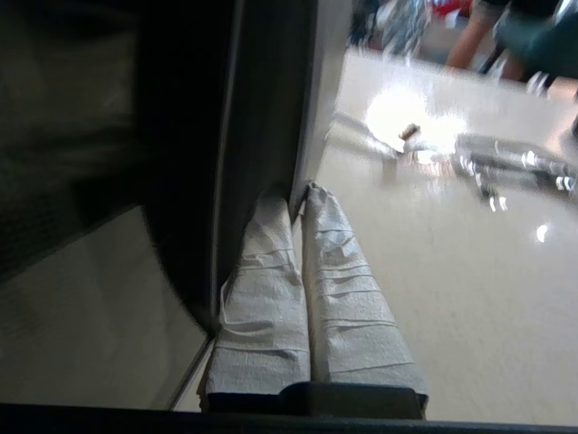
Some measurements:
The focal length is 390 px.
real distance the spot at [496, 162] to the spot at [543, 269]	15.2 centimeters
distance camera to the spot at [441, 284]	33.3 centimeters
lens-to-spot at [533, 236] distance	40.0 centimeters
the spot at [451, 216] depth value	39.5 centimeters
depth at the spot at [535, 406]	27.2 centimeters
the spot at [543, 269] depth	37.1 centimeters
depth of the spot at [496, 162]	47.3 centimeters
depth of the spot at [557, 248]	39.4 centimeters
